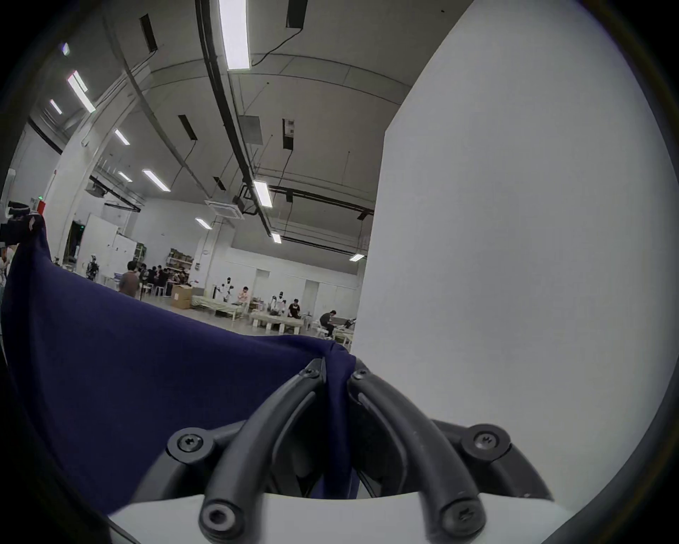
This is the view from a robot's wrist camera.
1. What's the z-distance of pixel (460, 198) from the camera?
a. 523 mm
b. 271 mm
a. 523 mm
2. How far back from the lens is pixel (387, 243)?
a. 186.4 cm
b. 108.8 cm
b. 108.8 cm
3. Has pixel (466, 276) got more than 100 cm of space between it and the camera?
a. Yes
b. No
b. No
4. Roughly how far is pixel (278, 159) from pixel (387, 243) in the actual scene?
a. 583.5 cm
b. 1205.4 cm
a. 583.5 cm
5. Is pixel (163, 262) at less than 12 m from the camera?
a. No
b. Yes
b. Yes
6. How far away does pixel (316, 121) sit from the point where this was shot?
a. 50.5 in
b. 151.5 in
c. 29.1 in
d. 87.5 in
b. 151.5 in
